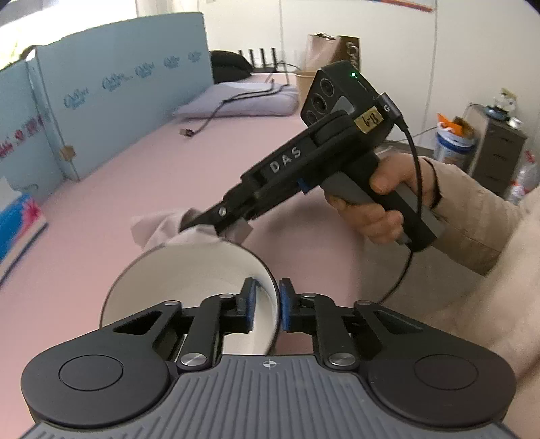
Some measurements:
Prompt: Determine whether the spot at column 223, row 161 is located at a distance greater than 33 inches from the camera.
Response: No.

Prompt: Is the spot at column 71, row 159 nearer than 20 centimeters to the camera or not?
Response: No.

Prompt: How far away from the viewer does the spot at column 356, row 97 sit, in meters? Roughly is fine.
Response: 0.18 meters.

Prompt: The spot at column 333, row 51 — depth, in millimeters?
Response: 469 millimeters.

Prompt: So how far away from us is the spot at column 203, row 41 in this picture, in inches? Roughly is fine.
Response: 21 inches.

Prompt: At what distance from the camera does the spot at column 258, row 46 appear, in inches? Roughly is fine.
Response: 67 inches.

